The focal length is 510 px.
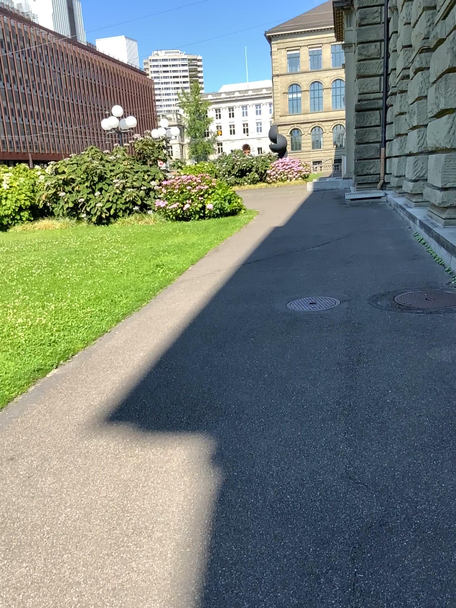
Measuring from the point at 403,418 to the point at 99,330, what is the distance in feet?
9.87

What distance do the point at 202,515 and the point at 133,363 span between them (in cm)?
194

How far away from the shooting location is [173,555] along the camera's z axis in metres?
2.03

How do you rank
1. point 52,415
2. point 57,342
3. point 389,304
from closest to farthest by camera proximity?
point 52,415, point 57,342, point 389,304

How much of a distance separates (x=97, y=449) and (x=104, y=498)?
0.48 m

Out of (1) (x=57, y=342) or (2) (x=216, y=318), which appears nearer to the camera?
(1) (x=57, y=342)

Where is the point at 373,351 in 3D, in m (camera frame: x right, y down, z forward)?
(1.11, 0.41, 3.85)

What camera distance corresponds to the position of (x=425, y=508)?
7.01 feet

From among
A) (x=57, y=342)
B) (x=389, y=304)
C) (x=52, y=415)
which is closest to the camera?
(x=52, y=415)

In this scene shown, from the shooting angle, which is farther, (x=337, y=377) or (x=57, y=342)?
(x=57, y=342)

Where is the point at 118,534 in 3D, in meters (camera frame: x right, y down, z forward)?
(-0.46, 1.01, 2.16)

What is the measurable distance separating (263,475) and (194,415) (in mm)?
773

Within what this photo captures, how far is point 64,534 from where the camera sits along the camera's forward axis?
219cm

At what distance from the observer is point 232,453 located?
268cm

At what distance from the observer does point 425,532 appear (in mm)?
2010

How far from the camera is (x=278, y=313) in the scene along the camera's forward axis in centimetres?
495

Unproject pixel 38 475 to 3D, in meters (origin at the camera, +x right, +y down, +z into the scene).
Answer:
(-0.99, 0.93, 2.64)

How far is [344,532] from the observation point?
2055 millimetres

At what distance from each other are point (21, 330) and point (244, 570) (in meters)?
3.50

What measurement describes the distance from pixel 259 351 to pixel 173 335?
934 mm

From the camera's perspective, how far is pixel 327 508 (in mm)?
2201

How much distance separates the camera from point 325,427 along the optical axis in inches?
112
